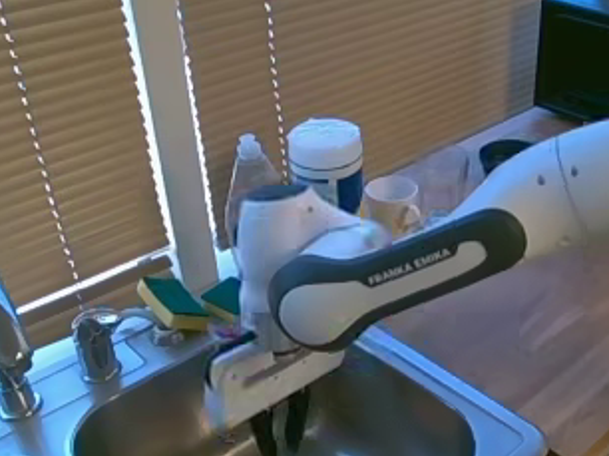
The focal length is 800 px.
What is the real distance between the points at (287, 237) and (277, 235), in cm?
1.1
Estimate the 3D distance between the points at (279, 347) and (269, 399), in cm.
7.4
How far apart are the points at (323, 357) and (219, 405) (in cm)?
15.5
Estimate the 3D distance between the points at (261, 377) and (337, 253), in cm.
20.7
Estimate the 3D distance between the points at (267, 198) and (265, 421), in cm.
27.5
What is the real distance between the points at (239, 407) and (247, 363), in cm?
5.2
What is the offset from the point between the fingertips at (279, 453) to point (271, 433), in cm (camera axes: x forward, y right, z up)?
-4.1, -0.4, 3.6
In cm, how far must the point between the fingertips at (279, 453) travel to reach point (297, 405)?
7.0
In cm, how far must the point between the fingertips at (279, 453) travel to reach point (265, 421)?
7.7
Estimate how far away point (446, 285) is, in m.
0.741
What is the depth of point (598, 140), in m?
0.730
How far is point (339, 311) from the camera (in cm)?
75.3
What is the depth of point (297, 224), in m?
0.846
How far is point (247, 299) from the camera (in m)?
0.881
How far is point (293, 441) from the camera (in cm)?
99.1
